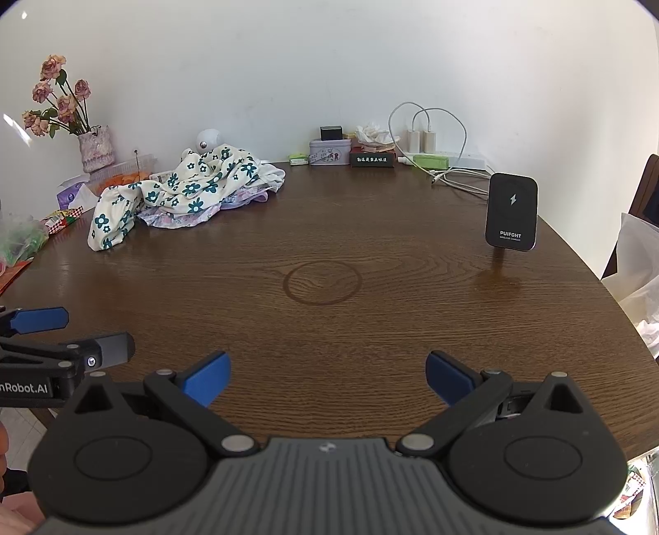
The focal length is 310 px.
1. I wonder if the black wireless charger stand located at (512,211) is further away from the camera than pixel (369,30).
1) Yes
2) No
2) No
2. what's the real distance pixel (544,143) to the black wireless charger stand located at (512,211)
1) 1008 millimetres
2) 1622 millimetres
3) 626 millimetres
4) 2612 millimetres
3) 626 millimetres
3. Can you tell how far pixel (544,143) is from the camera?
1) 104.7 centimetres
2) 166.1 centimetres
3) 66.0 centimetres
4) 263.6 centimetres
3) 66.0 centimetres
